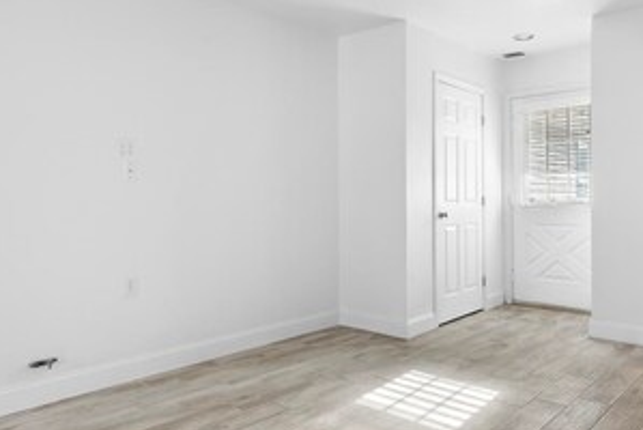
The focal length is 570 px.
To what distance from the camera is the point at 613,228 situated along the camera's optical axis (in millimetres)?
4201

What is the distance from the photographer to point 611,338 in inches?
165

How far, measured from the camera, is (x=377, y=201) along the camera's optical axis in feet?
15.5

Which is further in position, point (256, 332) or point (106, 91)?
point (256, 332)

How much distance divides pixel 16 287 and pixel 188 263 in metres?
1.06

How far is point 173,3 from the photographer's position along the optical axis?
385cm

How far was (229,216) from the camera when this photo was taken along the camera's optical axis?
4.22m

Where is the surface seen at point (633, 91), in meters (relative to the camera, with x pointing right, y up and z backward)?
(2.37, 0.93, -4.08)

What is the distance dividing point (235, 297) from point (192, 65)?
1.68m

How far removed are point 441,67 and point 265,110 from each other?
166cm

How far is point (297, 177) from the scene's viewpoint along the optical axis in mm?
4701

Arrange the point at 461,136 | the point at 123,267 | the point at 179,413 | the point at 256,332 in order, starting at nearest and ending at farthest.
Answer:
the point at 179,413 < the point at 123,267 < the point at 256,332 < the point at 461,136

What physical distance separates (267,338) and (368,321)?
889mm

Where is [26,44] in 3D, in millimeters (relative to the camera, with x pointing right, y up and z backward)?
(-1584, 931, -3227)

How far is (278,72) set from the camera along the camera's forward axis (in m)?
4.54

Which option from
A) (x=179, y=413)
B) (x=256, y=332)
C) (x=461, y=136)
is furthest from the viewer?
(x=461, y=136)

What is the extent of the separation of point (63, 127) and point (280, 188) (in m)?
1.69

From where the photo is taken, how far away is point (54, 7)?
3327mm

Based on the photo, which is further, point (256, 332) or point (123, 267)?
point (256, 332)

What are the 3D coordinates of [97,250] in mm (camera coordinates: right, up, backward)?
(-1317, -211, -3512)

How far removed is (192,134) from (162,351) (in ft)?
4.81

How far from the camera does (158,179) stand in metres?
3.79

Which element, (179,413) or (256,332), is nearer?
(179,413)
